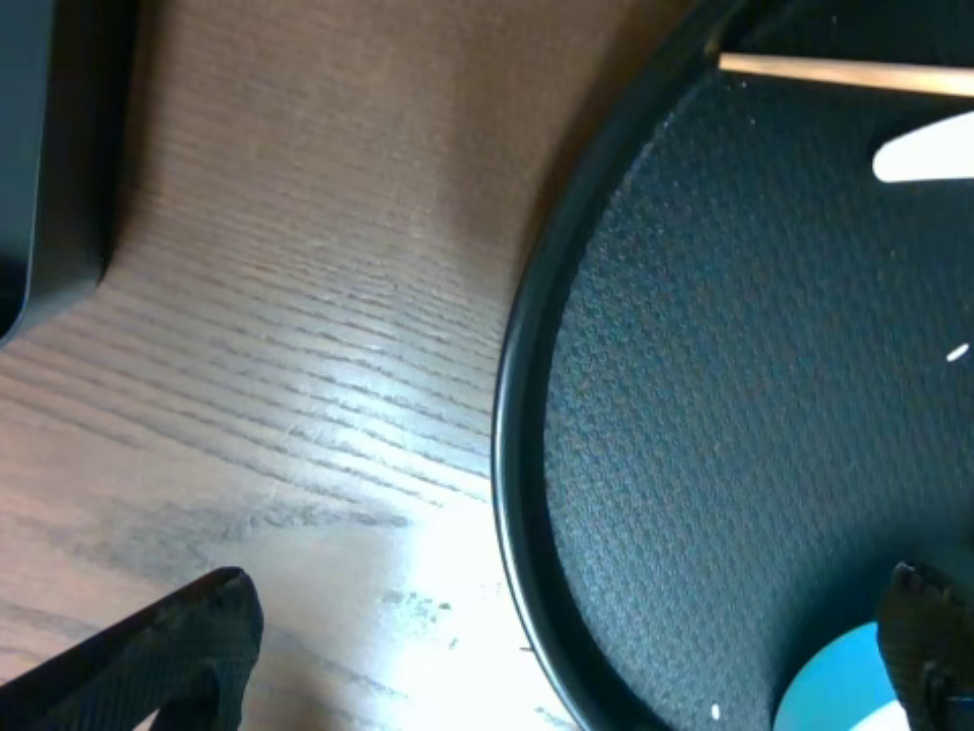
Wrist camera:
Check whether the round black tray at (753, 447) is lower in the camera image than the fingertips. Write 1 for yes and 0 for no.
0
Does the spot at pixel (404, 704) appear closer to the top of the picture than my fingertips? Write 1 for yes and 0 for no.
0
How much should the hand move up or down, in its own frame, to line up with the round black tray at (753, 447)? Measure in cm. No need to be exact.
down 5
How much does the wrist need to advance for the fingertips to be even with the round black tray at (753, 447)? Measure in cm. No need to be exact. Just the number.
12
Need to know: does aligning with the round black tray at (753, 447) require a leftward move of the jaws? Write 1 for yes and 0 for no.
0
